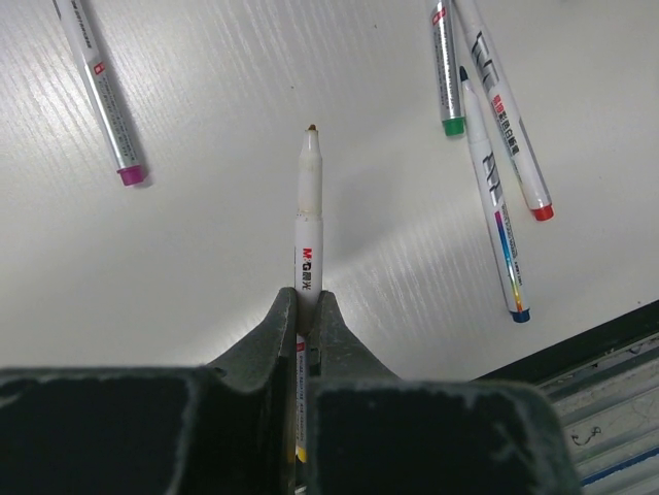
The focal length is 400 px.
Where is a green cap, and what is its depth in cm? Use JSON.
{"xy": [454, 126], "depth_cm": 19.4}
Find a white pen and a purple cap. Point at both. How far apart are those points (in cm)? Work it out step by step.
White pen: at (93, 67), depth ≈ 17.0 cm
Purple cap: at (131, 175), depth ≈ 18.2 cm
Offset in the image plane ≈ 4.6 cm
Depth offset = 18.2 - 17.0 = 1.2 cm
Total distance = √(offset in the image plane² + depth offset²) = √(4.6² + 1.2²) = 4.8 cm
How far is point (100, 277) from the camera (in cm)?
19.7
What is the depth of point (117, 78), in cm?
17.8
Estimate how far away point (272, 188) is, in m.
0.196
